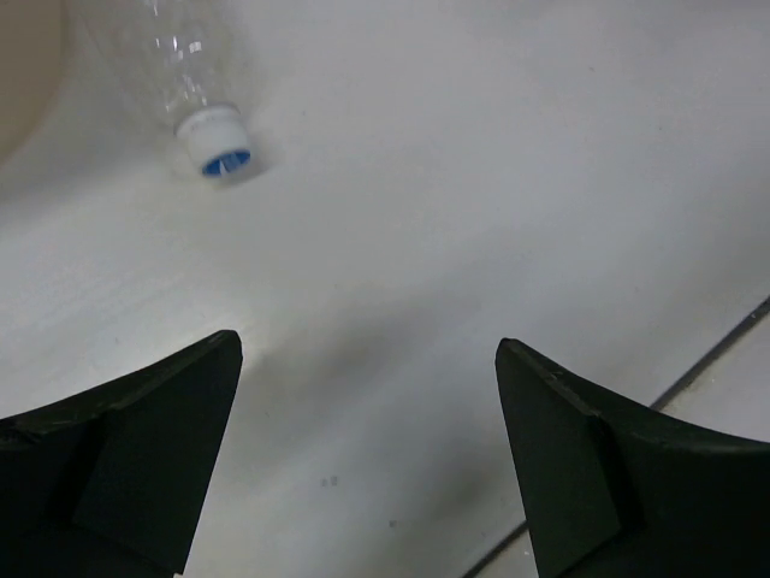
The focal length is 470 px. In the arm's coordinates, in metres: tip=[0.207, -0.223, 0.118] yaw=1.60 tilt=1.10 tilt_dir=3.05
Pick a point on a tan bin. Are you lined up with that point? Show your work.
Tan bin: pixel (30, 23)
Where the gripper would land if it went straight down: (329, 364)
Gap right in the picture ≈ -0.153 m
Gap up in the picture ≈ 0.162 m
Picture right, in the arm's axes = (cos(yaw), sin(yaw)) = (cos(1.60), sin(1.60)) = (-0.029, 1.000)
Picture up, in the arm's axes = (-sin(yaw), cos(yaw)) = (-1.000, -0.029)
Move = gap right · picture right + gap up · picture up = -0.153 · (-0.029, 1.000) + 0.162 · (-1.000, -0.029) = (-0.158, -0.158) m
New position = tip + move = (0.207, -0.223) + (-0.158, -0.158) = (0.049, -0.381) m
Distance to move = √((-0.158)² + (-0.158)²) = 0.223 m
Lined up (within 0.02 m)? 0.223 ≥ 0.02, so no
